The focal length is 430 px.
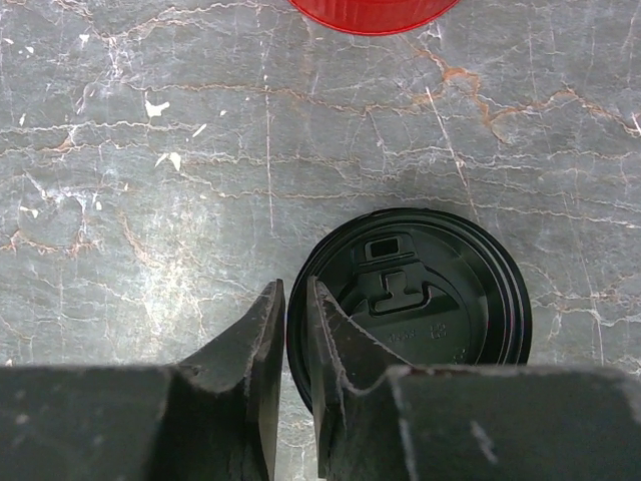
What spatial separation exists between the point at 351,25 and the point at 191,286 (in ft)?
0.444

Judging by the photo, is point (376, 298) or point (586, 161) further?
point (586, 161)

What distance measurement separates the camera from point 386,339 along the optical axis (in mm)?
174

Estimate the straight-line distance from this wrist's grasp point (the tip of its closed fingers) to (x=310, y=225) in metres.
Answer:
0.053

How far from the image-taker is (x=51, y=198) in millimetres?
195

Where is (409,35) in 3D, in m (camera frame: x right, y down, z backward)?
(0.039, -0.089, -0.191)

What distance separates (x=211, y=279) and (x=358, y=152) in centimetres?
8.8

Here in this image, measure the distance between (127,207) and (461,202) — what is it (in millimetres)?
151

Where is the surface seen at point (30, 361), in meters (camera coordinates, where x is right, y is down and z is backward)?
(-0.140, 0.058, -0.200)

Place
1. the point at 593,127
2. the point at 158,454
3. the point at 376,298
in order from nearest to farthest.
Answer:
the point at 158,454, the point at 376,298, the point at 593,127

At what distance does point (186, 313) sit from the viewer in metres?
0.198

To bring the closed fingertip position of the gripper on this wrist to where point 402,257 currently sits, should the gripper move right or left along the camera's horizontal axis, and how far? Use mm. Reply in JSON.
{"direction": "right", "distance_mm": 40}

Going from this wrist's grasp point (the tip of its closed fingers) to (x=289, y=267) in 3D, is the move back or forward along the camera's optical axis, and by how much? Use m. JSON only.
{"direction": "forward", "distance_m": 0.048}

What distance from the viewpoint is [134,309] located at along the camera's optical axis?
0.651 ft

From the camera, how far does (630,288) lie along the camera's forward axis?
19.7cm

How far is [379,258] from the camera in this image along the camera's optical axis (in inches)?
6.68

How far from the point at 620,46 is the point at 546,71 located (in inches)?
1.27

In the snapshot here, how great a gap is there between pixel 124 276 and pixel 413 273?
0.427 ft

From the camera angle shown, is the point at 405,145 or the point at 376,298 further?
the point at 405,145

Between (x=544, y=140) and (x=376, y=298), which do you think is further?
(x=544, y=140)

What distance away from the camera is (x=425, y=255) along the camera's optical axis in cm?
16.8

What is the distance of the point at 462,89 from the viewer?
0.192 m

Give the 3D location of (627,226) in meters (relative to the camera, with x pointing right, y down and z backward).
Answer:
(0.135, -0.006, -0.196)

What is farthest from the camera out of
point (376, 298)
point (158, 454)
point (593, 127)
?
point (593, 127)

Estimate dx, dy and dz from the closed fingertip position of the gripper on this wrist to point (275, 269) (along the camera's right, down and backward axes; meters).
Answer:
(-0.011, -0.004, -0.048)

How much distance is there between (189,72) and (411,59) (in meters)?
0.098

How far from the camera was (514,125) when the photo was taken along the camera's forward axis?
0.193 meters
